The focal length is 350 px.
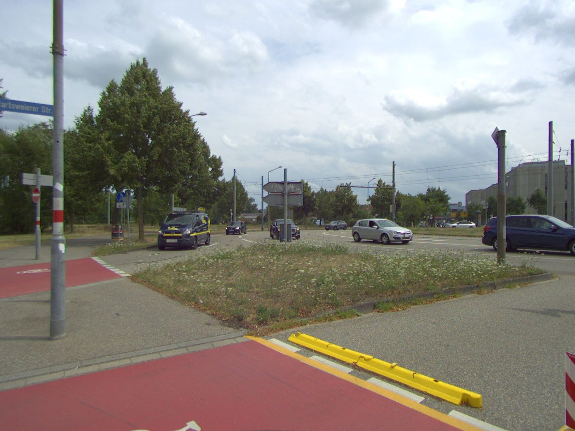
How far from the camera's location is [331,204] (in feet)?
246

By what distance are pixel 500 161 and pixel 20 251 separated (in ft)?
60.7

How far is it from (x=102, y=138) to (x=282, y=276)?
16.8 m

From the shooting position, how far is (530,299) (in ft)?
21.7

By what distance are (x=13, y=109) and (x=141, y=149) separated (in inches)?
703

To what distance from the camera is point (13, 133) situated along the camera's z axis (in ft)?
105

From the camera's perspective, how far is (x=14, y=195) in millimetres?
36309

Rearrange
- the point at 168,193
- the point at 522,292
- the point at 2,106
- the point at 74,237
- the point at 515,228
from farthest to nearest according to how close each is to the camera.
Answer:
the point at 168,193, the point at 74,237, the point at 515,228, the point at 522,292, the point at 2,106

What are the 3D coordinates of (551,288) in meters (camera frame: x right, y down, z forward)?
(5.39, 1.44, 7.49)

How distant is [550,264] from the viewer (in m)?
11.1

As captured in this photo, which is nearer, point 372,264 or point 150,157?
point 372,264

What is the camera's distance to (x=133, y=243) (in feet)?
62.2

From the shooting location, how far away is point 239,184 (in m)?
66.8

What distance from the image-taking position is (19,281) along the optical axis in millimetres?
8056

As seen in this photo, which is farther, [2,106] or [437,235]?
[437,235]

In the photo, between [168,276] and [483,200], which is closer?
[168,276]

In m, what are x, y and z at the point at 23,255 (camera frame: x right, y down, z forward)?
(-10.67, 1.56, 13.83)

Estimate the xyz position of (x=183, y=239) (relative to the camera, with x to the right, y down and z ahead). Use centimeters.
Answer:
(-547, 118, 1822)

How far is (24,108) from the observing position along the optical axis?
6.06 meters

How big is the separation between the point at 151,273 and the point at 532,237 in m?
15.0

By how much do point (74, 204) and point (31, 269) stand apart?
25.0 m

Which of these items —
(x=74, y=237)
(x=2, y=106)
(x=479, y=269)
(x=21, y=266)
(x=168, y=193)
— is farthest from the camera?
(x=168, y=193)

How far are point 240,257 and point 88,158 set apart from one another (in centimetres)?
1486
